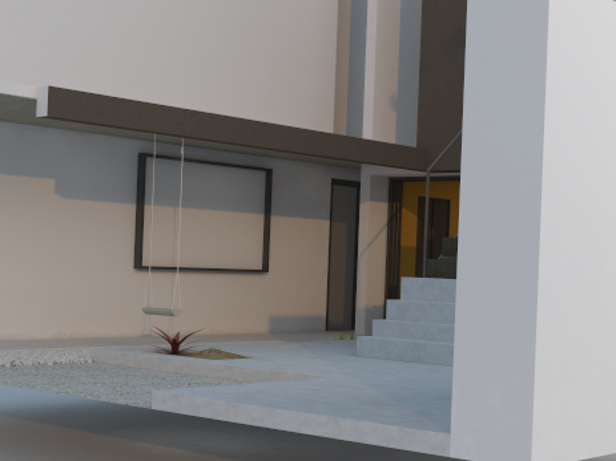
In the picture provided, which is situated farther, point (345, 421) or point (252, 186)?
point (252, 186)

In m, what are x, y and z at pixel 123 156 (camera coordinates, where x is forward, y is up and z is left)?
(13.19, 0.81, 2.00)

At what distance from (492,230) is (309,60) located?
32.3 ft

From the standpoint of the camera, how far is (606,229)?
5.93 metres

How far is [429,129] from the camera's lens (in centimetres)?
1386

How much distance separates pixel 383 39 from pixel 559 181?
9688 millimetres

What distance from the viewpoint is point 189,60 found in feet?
45.4

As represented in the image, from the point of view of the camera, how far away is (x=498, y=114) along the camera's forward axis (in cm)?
569

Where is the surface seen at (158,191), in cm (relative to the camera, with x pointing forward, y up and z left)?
(1352, 43, 166)

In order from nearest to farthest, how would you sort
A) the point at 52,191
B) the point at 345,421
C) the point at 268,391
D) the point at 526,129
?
the point at 526,129 → the point at 345,421 → the point at 268,391 → the point at 52,191

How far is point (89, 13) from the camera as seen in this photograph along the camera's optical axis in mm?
12873

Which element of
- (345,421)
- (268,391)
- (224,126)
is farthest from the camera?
(224,126)

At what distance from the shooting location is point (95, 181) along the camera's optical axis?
509 inches

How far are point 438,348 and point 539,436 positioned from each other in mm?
4465

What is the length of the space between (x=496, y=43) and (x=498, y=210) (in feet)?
2.70

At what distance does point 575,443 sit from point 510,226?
115 cm

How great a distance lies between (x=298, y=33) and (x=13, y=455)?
24.3 ft

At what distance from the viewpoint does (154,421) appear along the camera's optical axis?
11.5 metres

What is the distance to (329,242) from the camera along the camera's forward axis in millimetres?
15591

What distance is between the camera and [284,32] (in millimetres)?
14926

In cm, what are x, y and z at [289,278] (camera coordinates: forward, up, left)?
(1502, -61, 23)

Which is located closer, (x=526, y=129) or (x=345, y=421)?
(x=526, y=129)

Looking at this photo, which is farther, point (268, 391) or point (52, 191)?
point (52, 191)
